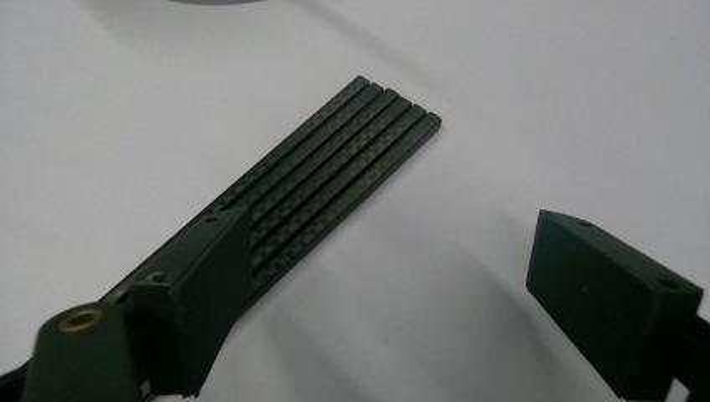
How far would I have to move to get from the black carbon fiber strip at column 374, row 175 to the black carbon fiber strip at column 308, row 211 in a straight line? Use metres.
about 0.026 m
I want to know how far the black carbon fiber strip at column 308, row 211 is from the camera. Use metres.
about 0.121 m
